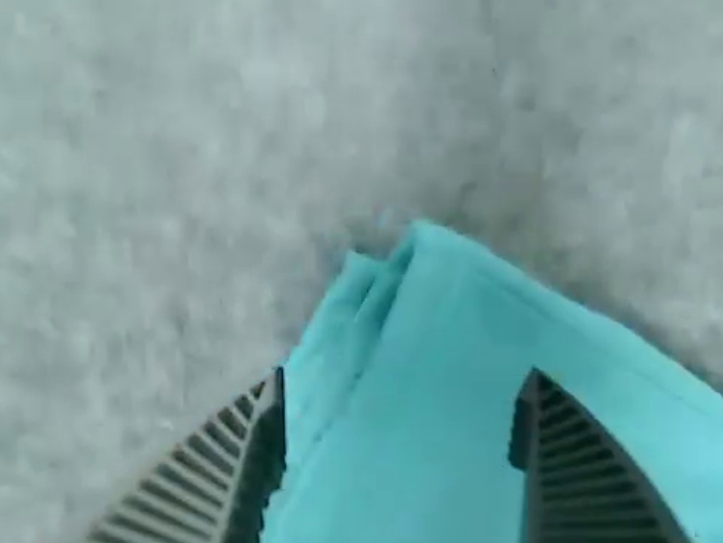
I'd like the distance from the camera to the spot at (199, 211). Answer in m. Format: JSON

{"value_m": 0.192}

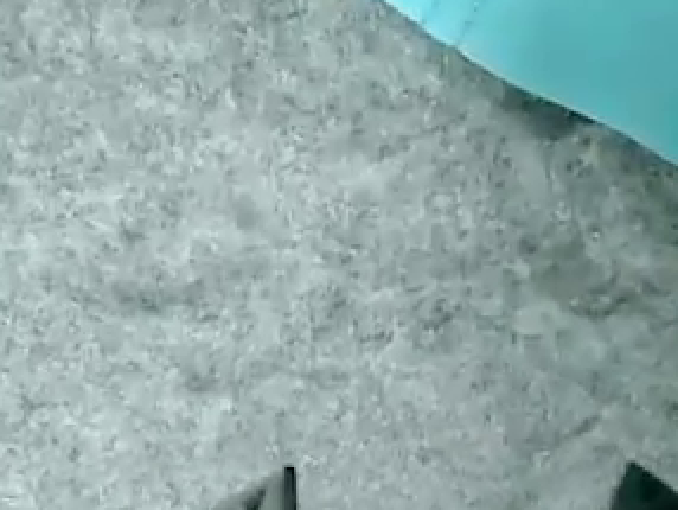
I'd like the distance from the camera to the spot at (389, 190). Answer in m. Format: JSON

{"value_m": 0.177}

